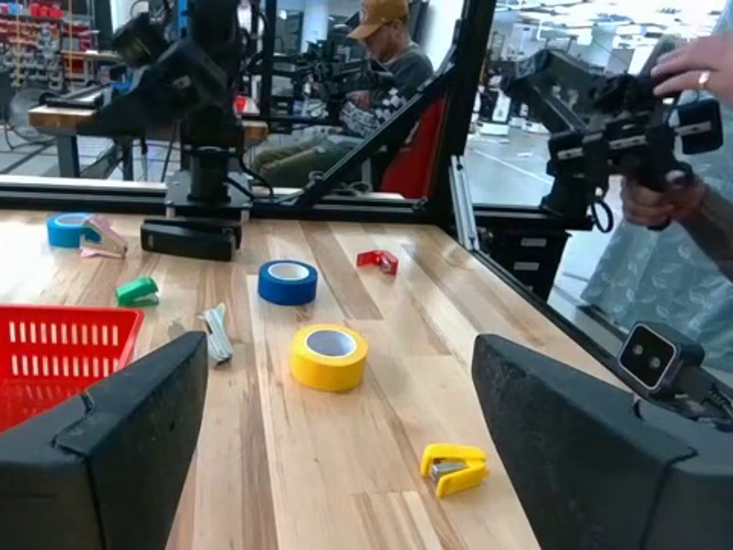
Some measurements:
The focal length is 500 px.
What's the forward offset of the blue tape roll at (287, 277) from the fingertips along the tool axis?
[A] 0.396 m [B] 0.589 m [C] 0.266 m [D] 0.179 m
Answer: A
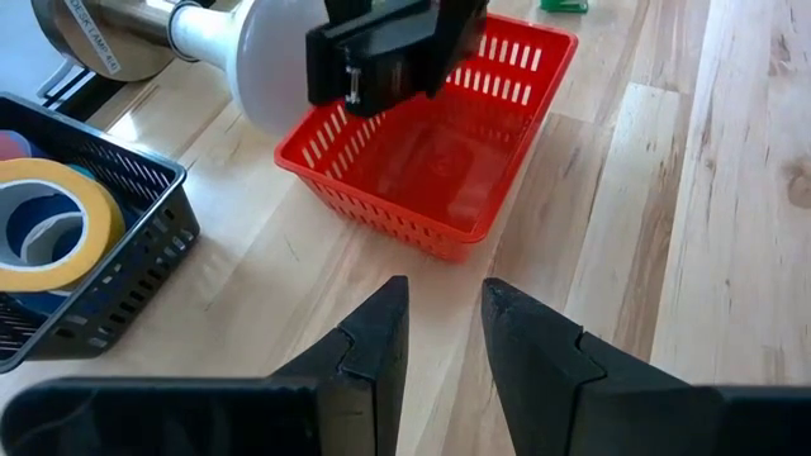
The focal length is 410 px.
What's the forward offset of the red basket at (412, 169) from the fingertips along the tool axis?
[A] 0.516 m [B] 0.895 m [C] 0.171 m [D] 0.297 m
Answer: C
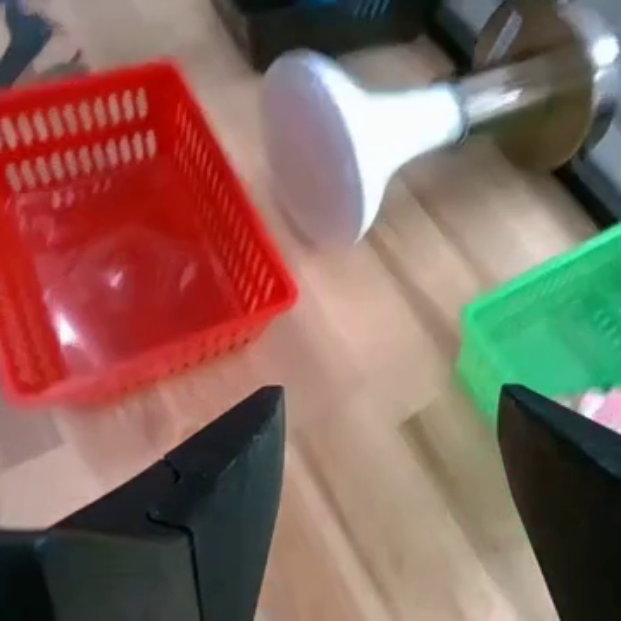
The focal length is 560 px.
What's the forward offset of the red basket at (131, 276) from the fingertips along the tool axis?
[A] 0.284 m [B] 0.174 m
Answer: B
